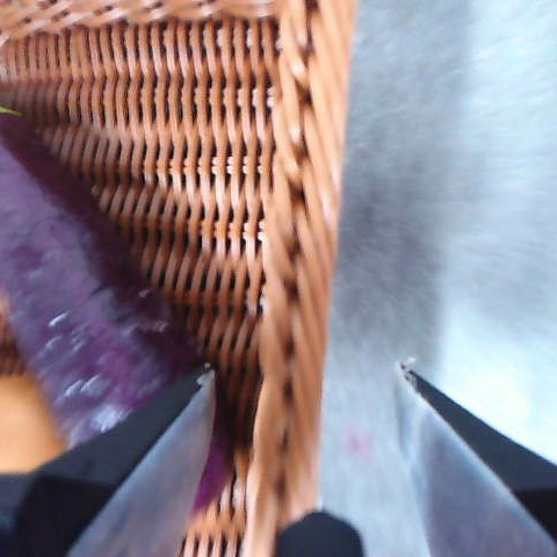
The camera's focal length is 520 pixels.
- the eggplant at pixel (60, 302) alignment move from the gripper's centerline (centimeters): left: 7.3, up: 1.1
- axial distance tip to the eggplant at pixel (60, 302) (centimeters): 2.4
